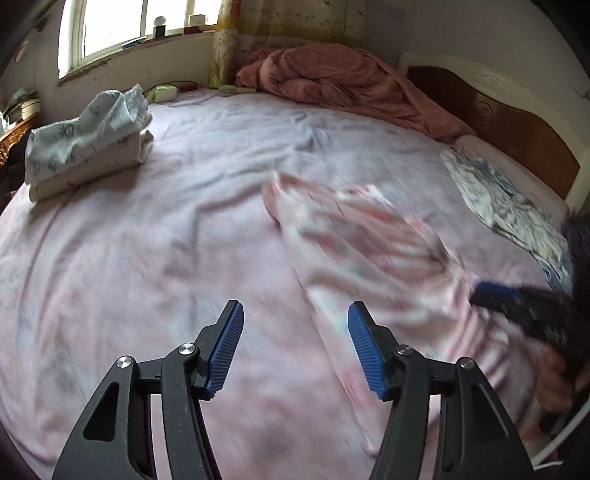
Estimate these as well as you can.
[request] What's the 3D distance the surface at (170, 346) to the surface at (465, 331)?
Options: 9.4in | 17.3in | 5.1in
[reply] 9.4in
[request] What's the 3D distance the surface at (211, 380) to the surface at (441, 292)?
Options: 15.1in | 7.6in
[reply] 7.6in
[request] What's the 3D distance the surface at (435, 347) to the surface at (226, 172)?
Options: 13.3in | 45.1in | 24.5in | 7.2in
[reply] 13.3in
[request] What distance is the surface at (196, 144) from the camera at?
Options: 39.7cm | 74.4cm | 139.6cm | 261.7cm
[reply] 39.7cm
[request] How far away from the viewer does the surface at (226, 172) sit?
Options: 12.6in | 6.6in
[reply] 12.6in
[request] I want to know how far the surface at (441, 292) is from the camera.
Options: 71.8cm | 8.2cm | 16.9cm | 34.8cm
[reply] 16.9cm
